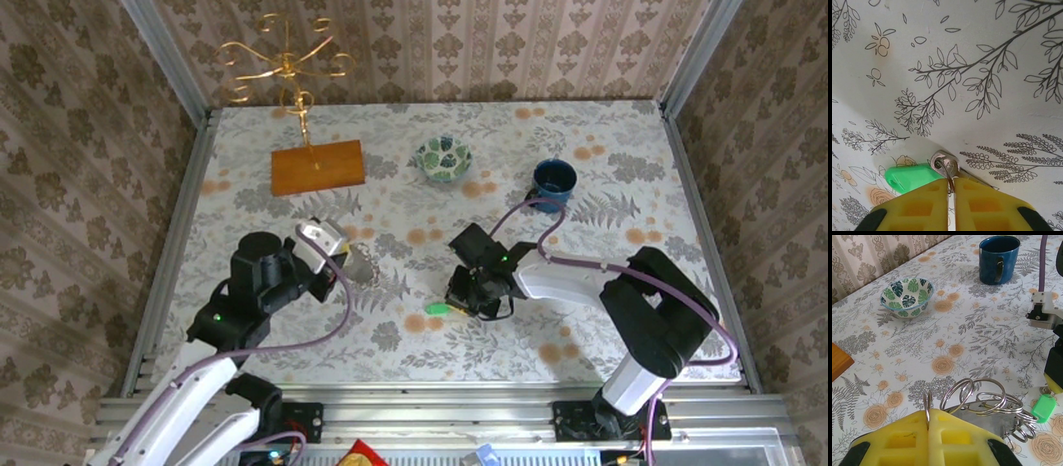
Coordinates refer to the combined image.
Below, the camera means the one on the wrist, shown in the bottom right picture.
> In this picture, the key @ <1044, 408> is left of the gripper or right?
right
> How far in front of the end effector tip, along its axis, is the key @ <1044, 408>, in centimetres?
13.6
